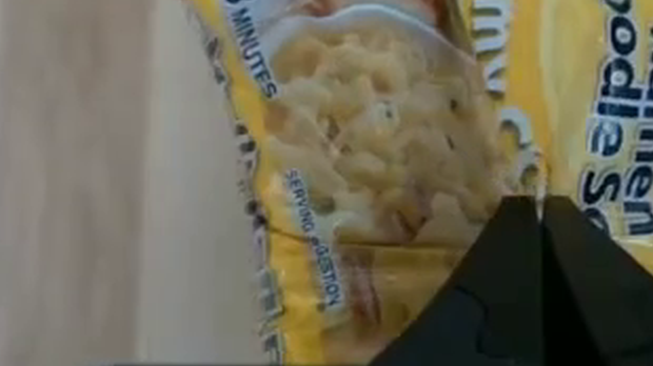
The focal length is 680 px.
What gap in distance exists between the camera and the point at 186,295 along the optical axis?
18.1cm

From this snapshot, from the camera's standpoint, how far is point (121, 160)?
0.620 feet

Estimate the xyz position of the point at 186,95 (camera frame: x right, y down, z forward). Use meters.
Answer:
(-0.035, -0.023, 0.185)

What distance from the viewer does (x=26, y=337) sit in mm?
194

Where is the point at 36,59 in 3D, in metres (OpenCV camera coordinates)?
(-0.076, -0.034, 0.199)

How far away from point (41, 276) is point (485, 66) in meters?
0.134

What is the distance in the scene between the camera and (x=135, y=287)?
0.607 ft

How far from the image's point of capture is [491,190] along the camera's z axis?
11.3 cm

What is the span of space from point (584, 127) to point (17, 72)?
0.512ft

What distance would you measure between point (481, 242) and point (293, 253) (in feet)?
0.137

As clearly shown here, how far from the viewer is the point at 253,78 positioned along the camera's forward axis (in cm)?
12.4

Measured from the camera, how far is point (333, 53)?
0.121 meters

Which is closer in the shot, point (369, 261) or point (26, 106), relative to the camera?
point (369, 261)

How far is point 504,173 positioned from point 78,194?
0.402 ft

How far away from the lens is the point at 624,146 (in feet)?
0.366

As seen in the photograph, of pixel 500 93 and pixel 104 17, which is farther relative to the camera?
pixel 104 17

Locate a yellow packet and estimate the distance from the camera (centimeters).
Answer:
(472, 152), 11.5 centimeters
